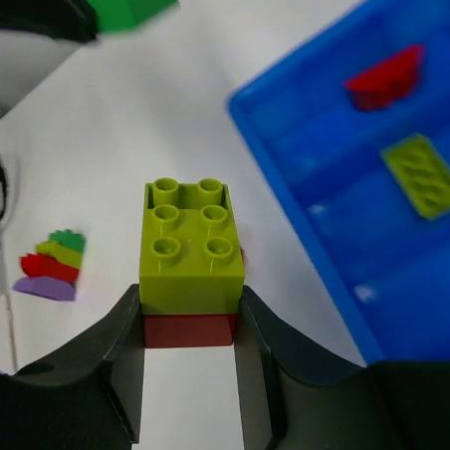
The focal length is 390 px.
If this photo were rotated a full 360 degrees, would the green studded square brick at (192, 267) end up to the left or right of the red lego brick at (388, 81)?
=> left
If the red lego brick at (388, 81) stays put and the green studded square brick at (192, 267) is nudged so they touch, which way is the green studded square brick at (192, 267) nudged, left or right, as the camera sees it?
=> right
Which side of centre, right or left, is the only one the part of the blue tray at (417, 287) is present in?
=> right
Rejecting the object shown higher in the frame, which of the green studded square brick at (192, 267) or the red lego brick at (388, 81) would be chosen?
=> the green studded square brick
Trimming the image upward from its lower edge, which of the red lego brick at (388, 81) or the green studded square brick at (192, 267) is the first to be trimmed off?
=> the green studded square brick
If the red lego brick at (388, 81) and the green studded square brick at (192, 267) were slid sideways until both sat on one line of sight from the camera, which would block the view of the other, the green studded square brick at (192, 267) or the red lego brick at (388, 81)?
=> the green studded square brick
